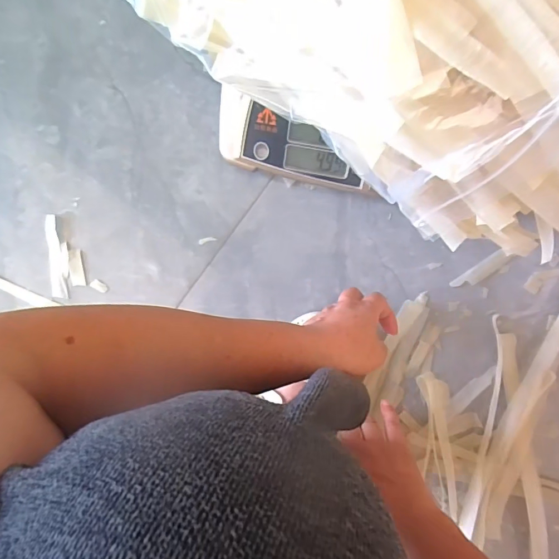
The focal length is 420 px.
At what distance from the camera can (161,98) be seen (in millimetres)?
519

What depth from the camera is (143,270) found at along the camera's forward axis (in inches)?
20.60

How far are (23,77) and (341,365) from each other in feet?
1.758

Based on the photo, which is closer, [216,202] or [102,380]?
[102,380]

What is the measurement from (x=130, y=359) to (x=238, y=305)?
0.944ft

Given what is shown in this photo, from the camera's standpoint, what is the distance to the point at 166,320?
25.7 centimetres

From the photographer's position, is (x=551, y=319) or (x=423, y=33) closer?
(x=423, y=33)

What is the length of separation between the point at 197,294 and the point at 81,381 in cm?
31.3

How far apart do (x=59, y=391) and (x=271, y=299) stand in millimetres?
330

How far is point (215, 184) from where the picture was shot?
51.7cm

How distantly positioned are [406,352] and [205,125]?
365 mm

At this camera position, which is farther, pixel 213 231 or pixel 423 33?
pixel 213 231

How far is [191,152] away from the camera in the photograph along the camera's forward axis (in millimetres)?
518

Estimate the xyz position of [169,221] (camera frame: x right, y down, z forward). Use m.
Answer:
(-0.136, -0.072, 0.523)

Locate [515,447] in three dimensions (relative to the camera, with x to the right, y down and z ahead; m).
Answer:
(0.267, 0.190, 0.478)

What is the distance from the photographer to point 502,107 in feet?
0.664

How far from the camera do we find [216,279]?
519 millimetres

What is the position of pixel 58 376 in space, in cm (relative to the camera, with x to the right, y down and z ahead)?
(-10.7, 4.7, 20.4)

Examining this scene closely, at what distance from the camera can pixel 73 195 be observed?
20.94 inches

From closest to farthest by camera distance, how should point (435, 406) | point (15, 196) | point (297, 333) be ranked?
point (297, 333)
point (435, 406)
point (15, 196)

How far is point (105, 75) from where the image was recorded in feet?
1.737

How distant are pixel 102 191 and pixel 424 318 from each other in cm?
42.4

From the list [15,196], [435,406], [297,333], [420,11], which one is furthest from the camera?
[15,196]
